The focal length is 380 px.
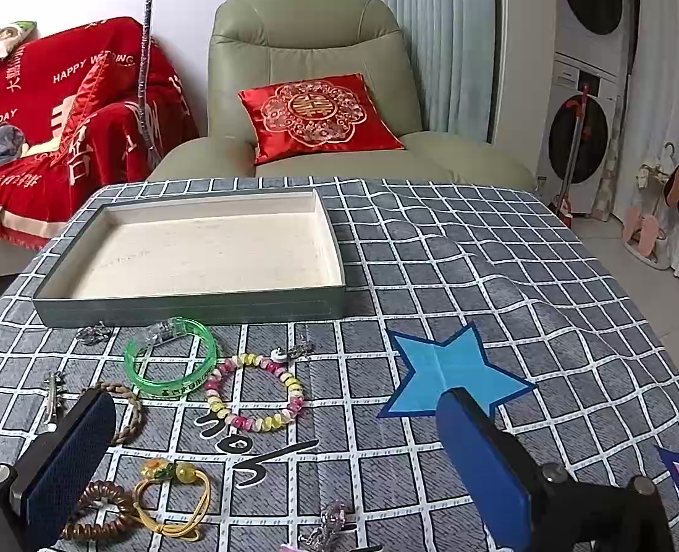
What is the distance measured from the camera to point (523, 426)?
9.69 inches

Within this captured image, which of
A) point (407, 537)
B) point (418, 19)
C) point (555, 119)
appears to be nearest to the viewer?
point (407, 537)

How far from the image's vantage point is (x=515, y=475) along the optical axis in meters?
0.068

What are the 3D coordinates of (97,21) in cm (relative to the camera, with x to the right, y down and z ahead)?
(-100.7, -115.9, 114.9)

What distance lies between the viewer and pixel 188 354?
28.4 cm

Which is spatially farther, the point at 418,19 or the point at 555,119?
the point at 555,119

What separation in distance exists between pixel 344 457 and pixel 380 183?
458 mm

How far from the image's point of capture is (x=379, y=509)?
0.196 metres

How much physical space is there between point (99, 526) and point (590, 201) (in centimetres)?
249.8

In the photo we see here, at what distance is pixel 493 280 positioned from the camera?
1.249ft

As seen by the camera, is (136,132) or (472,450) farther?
(136,132)

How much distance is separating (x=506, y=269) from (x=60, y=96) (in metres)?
1.732

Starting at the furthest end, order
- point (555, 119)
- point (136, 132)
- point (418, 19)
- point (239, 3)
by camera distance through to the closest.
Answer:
point (555, 119)
point (418, 19)
point (239, 3)
point (136, 132)

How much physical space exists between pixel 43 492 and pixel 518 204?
661 millimetres

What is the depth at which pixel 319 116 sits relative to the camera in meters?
1.022

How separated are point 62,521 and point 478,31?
1.422m

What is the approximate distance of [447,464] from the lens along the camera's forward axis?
22.2 centimetres

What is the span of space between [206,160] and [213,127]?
1.485 ft

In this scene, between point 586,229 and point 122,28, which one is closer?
point 122,28

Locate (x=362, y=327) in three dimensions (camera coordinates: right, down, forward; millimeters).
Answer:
(21, 44, 326)

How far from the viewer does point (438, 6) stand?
3.655ft

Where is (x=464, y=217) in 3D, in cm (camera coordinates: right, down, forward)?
(17.8, -8.1, 51.4)

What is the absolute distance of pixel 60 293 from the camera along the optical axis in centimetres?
31.7
